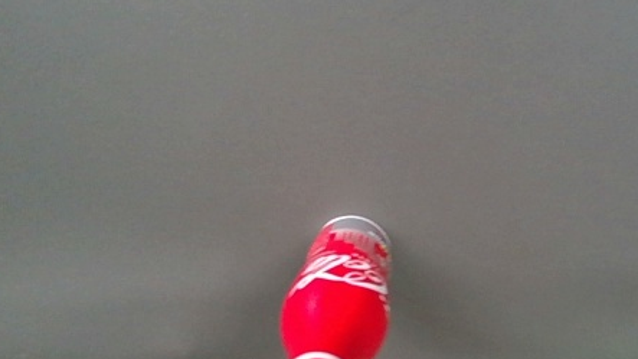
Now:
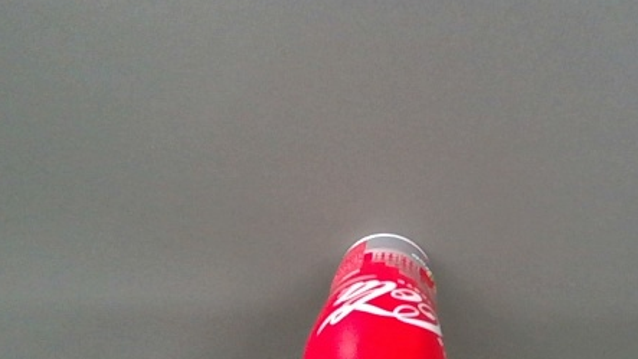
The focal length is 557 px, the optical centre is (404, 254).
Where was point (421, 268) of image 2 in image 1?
[376, 243]
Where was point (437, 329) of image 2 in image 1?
[381, 289]
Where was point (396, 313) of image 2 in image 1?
[346, 278]
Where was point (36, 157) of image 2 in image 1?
[64, 170]
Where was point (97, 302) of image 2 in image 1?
[120, 283]
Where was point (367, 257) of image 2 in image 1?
[332, 236]
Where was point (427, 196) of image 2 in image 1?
[380, 184]
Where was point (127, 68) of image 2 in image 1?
[131, 95]
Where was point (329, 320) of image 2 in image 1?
[297, 286]
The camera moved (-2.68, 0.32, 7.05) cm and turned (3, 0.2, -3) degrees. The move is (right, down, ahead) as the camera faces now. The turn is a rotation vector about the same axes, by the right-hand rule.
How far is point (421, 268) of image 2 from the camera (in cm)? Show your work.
In image 1: (376, 243)
Lens distortion: small
Without the rotation = (376, 243) rotated by (-3, -0.2, 3) degrees = (374, 271)
Disparity in x = 374 - 421 = -47 px
Pixels from centre = 374 - 404 = -30 px
Depth = (focal length * move right - pixels from centre * move ahead) / disparity = (557 * (-2.68) - (-30) * 7.05) / (-47) = (-1492.76 - (-211.5)) / (-47) = -1281.26 / (-47) = 27.3 cm
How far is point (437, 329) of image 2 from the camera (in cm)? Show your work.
In image 1: (381, 289)
Lens distortion: small
Without the rotation = (381, 289) rotated by (-3, -0.2, 3) degrees = (376, 317)
Disparity in x = 376 - 437 = -61 px
Pixels from centre = 376 - 404 = -28 px
Depth = (focal length * move right - pixels from centre * move ahead) / disparity = (557 * (-2.68) - (-28) * 7.05) / (-61) = (-1492.76 - (-197.4)) / (-61) = -1295.36 / (-61) = 21.2 cm
